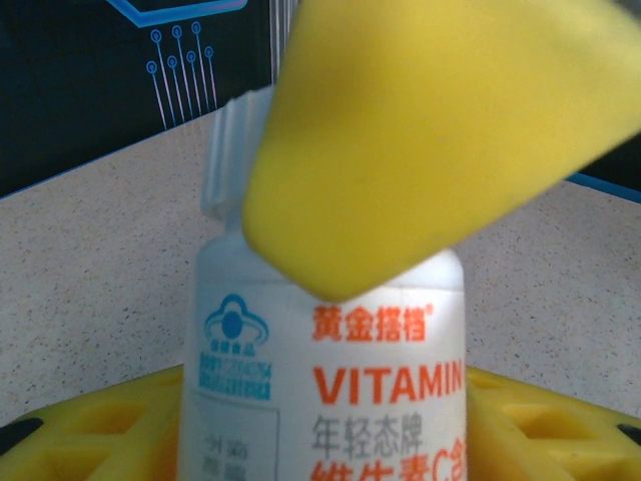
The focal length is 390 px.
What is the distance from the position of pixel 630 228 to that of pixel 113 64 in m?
0.693

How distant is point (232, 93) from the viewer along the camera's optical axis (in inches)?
28.24

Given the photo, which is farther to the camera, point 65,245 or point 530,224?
point 530,224

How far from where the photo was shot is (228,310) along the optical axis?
0.170ft

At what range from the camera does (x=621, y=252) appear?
1.402 ft

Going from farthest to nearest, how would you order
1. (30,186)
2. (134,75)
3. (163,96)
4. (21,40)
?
(163,96) → (134,75) → (30,186) → (21,40)

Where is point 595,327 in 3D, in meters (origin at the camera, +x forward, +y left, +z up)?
(0.344, -0.246, -0.078)

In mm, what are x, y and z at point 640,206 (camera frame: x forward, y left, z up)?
(498, -414, 43)

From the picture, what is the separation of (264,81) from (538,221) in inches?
22.20

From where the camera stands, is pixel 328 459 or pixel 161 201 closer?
pixel 328 459

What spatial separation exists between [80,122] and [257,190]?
23.06 inches

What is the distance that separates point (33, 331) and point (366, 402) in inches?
14.36

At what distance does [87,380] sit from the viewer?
0.286m

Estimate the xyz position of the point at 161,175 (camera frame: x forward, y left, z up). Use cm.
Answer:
(50.3, 20.6, 8.3)

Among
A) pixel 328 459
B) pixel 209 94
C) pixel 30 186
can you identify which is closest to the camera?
pixel 328 459

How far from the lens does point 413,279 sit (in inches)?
1.96

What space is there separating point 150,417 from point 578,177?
649mm

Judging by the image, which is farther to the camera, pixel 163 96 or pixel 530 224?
pixel 163 96

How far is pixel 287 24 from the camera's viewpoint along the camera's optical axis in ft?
2.343

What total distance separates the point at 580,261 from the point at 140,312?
1.450ft

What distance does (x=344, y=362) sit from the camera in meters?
0.047

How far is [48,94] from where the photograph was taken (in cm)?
47.6

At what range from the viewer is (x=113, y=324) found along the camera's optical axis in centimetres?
32.4
